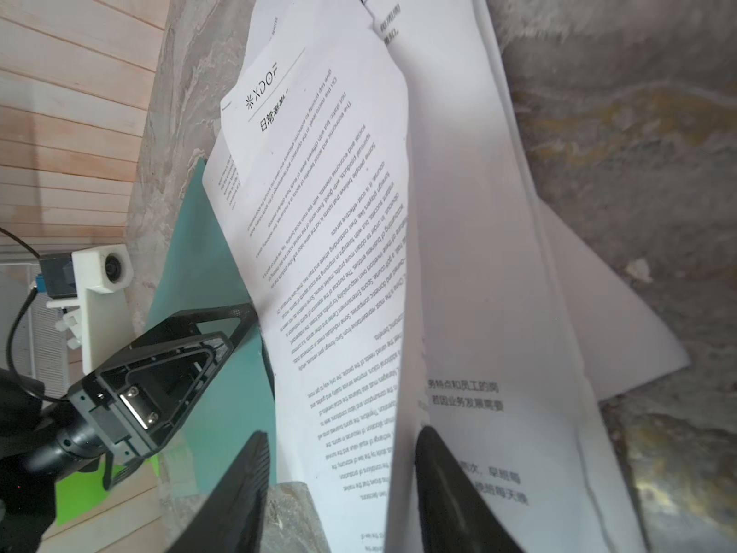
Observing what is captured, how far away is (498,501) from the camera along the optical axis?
0.14 meters

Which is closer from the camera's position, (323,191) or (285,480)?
(323,191)

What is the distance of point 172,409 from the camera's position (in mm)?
197

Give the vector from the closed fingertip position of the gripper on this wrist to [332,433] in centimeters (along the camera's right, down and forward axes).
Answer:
(-1.3, 4.8, 11.0)

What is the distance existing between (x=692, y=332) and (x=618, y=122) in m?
0.06

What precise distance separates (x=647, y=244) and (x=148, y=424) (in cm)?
26.2

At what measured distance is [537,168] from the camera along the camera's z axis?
0.385 feet

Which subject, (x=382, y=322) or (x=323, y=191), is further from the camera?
(x=323, y=191)

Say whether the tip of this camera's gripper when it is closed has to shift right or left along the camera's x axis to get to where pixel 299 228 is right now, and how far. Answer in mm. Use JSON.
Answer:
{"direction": "left", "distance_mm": 38}

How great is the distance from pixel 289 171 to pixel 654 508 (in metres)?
0.23

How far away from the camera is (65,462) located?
218 millimetres

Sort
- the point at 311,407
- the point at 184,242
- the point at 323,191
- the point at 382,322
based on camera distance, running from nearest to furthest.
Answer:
1. the point at 382,322
2. the point at 323,191
3. the point at 311,407
4. the point at 184,242

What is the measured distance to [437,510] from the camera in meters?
0.08

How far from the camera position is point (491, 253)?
12.8 centimetres

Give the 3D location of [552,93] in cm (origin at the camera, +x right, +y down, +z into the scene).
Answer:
(6.2, -5.9, 11.3)

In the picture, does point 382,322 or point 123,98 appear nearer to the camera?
point 382,322

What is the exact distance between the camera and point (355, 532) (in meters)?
0.20

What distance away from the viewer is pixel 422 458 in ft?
0.30

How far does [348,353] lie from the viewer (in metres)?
0.19

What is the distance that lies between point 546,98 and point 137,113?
644 millimetres

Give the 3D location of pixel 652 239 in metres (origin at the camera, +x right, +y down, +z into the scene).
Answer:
(0.082, -0.010, 0.100)

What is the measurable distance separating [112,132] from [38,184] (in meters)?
0.21

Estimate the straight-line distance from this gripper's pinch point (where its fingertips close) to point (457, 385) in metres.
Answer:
0.07

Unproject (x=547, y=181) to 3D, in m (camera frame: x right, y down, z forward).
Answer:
(0.062, -0.031, 0.116)

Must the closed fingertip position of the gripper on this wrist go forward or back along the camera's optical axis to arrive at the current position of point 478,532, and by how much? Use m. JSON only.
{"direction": "back", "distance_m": 0.032}

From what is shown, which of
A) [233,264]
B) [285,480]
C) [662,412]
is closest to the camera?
[662,412]

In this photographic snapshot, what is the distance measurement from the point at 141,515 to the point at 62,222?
0.68 m
